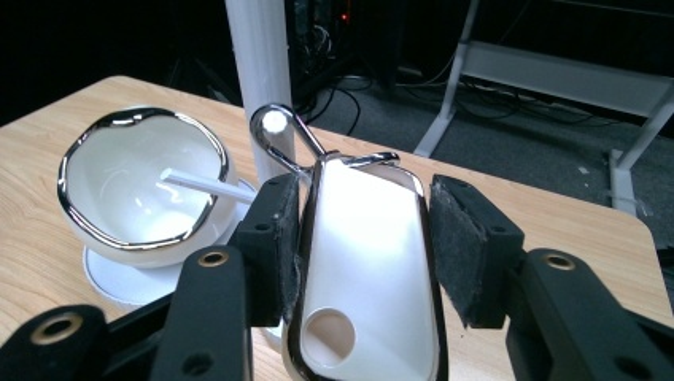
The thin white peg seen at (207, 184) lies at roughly 17.1 centimetres from the camera.
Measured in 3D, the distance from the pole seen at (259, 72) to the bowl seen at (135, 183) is 24.4 centimetres.
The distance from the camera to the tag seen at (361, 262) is 8.9 centimetres.
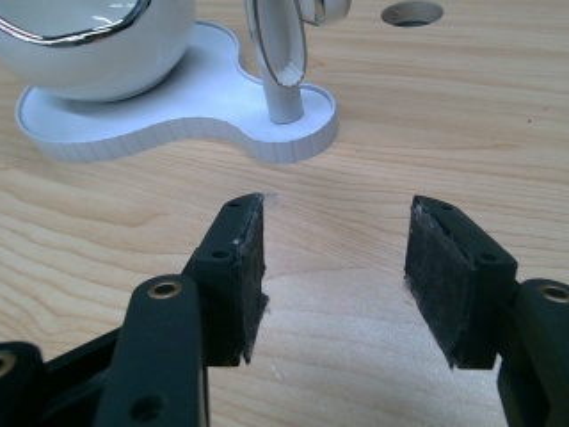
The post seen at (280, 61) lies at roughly 16.7 centimetres from the camera.
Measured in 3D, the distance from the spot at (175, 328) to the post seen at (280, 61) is 13.6 centimetres.
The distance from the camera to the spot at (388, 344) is 14.2 centimetres.
